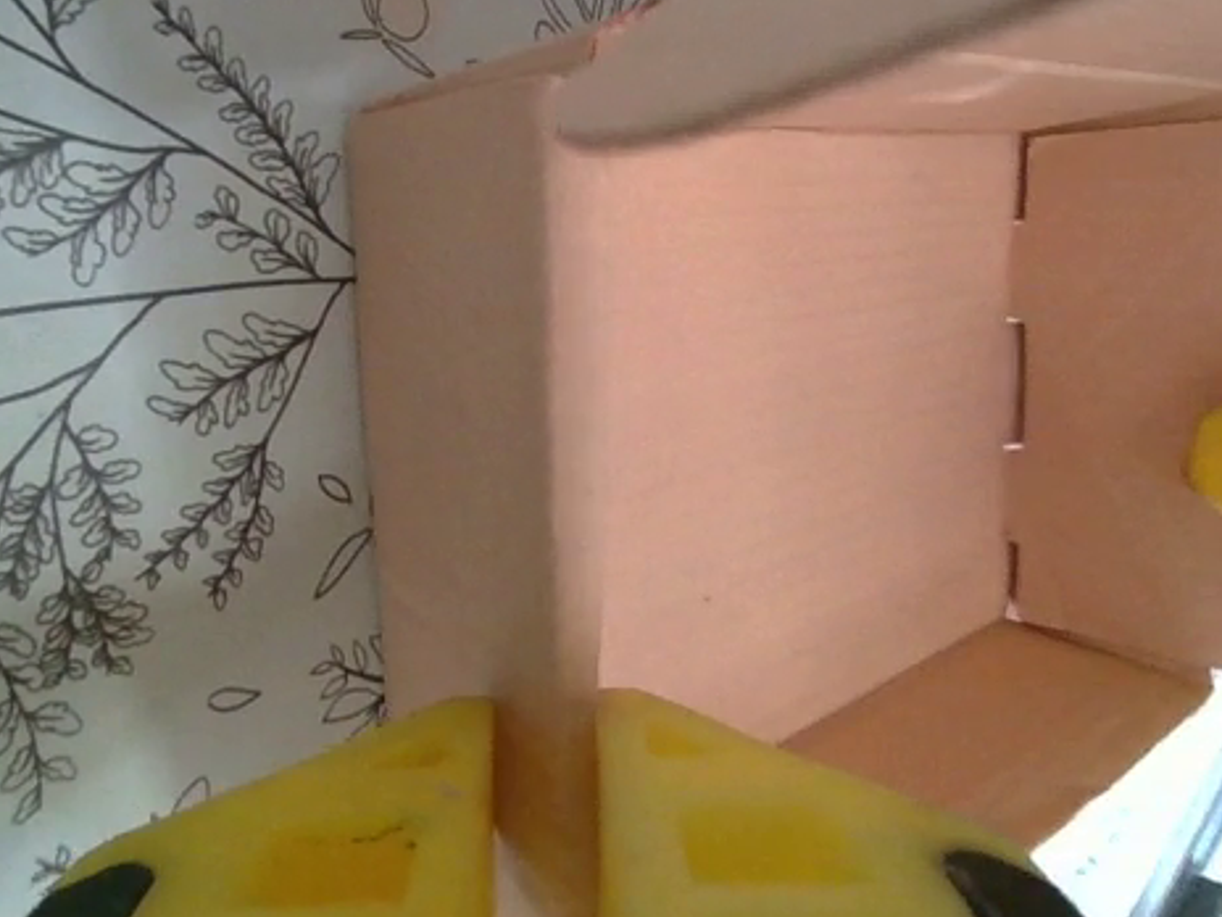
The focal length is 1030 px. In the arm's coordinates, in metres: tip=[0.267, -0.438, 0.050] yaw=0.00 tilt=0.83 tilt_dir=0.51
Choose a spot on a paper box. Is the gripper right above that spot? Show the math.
Paper box: at (783, 451)
Spot straight below the gripper: (547, 746)
Error right in the image ≈ 0.072 m
Error up in the image ≈ 0.016 m
Image right, in the arm's axes = (cos(yaw), sin(yaw)) = (cos(0.00), sin(0.00)) = (1.000, 0.000)
Image up, in the arm's axes = (-sin(yaw), cos(yaw)) = (0.000, 1.000)
Move = error right × image right + error up × image up = 0.072 × (1.000, 0.000) + 0.016 × (0.000, 1.000) = (0.072, 0.016) m
Goal = tip + move = (0.267, -0.438) + (0.072, 0.016) = (0.339, -0.422) m
Length of the move = √(0.072² + 0.016²) = 0.074 m
Lined up (within 0.02 m)? 0.074 ≥ 0.02, so no
